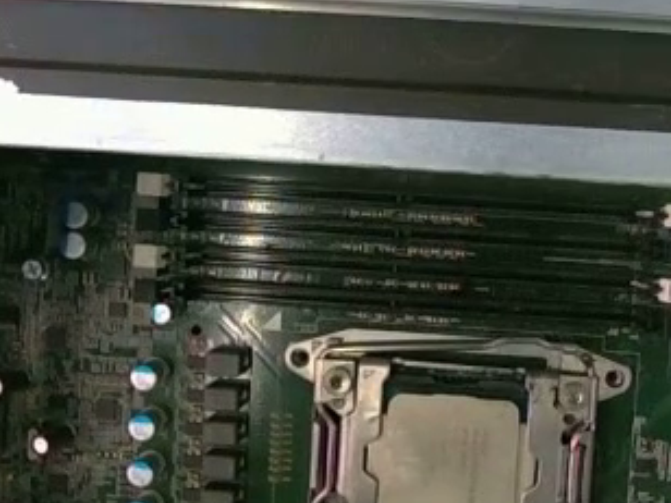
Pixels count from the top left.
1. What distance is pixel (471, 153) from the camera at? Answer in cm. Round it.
11 cm
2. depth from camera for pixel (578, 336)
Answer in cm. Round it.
25 cm
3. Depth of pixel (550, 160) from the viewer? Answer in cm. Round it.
10 cm
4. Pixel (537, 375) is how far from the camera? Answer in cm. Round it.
25 cm
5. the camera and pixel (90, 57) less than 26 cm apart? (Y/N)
Y
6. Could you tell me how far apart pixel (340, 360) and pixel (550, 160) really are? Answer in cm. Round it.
16 cm
